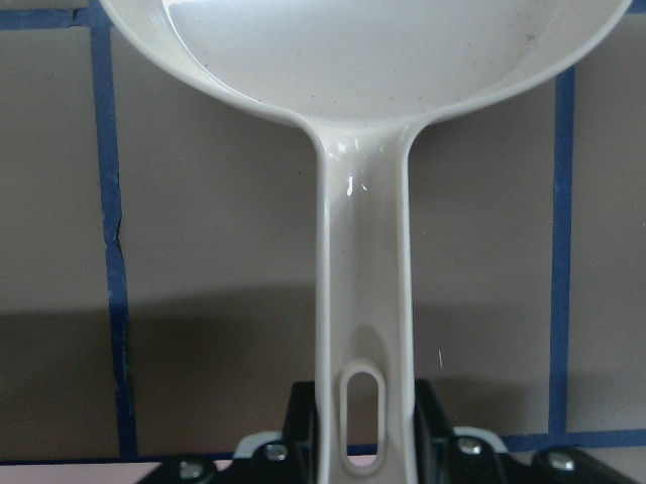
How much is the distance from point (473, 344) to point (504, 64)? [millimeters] 144 millimeters
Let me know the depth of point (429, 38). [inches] 7.8 inches
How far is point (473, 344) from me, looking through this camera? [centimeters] 25.6 centimeters
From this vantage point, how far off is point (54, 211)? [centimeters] 24.5 centimeters
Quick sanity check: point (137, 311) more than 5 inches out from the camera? yep
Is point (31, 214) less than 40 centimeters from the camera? yep
